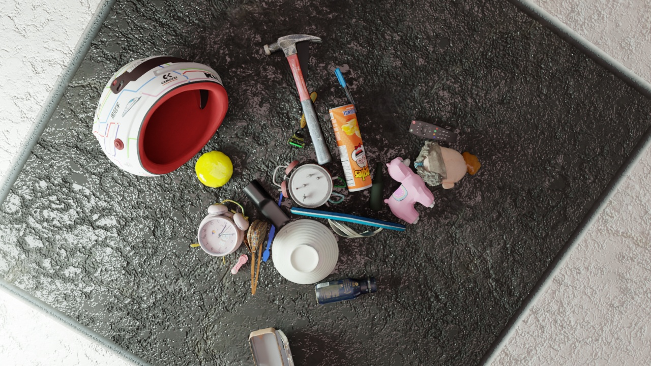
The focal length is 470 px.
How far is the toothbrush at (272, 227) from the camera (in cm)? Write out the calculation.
Opposite edges: (281, 193), (264, 262)
Real size parallel to the image plane ≈ 18.5 cm
Apparent size = √((281 − 264)² + (262 − 193)²) = 71 px
Depth = focal length × real size / apparent size = 470 × 18.5 / 71 = 122.5 cm
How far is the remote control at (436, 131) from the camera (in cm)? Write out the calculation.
Opposite edges: (409, 125), (456, 138)
Real size parallel to the image plane ≈ 12.5 cm
Apparent size = √((456 − 409)² + (138 − 125)²) = 49 px
Depth = focal length × real size / apparent size = 470 × 12.5 / 49 = 119.9 cm
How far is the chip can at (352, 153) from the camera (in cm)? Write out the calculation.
Opposite edges: (341, 105), (361, 190)
Real size parallel to the image plane ≈ 21.8 cm
Apparent size = √((361 − 341)² + (190 − 105)²) = 87 px
Depth = focal length × real size / apparent size = 470 × 21.8 / 87 = 117.8 cm
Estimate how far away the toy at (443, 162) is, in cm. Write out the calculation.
Opposite edges: (417, 156), (474, 173)
Real size parallel to the image plane ≈ 15.0 cm
Apparent size = √((474 − 417)² + (173 − 156)²) = 59 px
Depth = focal length × real size / apparent size = 470 × 15.0 / 59 = 119.5 cm
